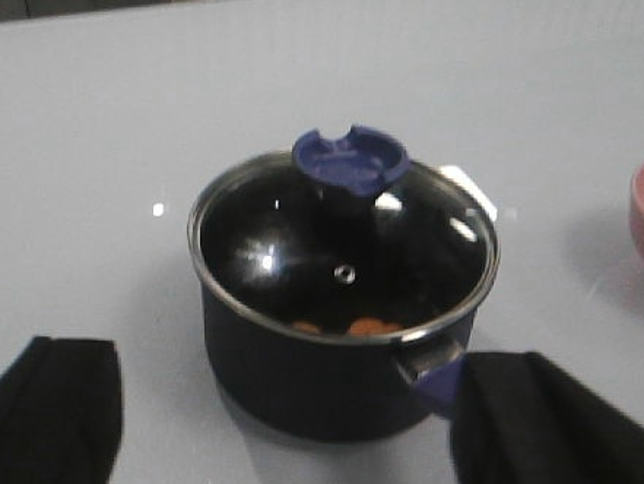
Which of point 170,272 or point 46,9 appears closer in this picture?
point 170,272

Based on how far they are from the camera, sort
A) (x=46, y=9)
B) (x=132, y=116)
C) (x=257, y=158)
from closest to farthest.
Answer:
(x=257, y=158) → (x=132, y=116) → (x=46, y=9)

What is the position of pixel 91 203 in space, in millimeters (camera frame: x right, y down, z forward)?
(-180, -30, 553)

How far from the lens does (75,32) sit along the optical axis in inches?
31.56

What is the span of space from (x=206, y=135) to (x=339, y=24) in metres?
0.294

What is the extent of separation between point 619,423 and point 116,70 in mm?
720

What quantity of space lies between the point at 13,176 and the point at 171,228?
0.501 ft

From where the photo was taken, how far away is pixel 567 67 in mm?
787

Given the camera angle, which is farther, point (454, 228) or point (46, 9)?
point (46, 9)

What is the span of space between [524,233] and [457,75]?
270 mm

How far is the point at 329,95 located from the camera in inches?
28.04

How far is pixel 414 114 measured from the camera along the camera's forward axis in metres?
0.691

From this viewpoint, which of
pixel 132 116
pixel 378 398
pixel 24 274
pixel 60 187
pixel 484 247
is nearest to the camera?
pixel 378 398

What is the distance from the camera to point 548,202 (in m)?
0.581

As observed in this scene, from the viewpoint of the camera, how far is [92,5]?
4.047ft

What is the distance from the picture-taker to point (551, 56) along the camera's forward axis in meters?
0.809

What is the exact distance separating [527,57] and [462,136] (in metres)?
0.203

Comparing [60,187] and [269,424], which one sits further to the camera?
[60,187]

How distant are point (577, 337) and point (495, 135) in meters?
0.253

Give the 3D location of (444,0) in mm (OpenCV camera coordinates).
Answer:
(158, -310, 925)

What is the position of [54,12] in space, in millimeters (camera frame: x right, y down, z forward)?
(-470, -403, 1239)

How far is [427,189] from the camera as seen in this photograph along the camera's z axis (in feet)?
1.408

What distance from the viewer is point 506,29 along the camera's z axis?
858 millimetres
